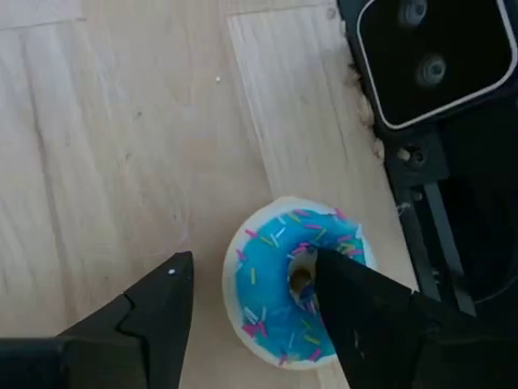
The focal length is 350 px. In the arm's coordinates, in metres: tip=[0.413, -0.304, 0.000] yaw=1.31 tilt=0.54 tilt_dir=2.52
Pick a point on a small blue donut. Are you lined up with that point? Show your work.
Small blue donut: at (297, 282)
Spot straight below the gripper: (250, 259)
Offset right in the picture ≈ 0.012 m
Offset up in the picture ≈ -0.007 m
Picture right, in the arm's axes = (cos(yaw), sin(yaw)) = (cos(1.31), sin(1.31)) = (0.258, 0.966)
Picture up, in the arm's axes = (-sin(yaw), cos(yaw)) = (-0.966, 0.258)
Move = offset right × picture right + offset up × picture up = 0.012 × (0.258, 0.966) + (-0.007) × (-0.966, 0.258) = (0.010, 0.010) m
New position = tip + move = (0.413, -0.304) + (0.010, 0.010) = (0.423, -0.294) m
Length of the move = √(0.010² + 0.010²) = 0.014 m
Lined up (within 0.02 m)? 0.014 < 0.02, so yes
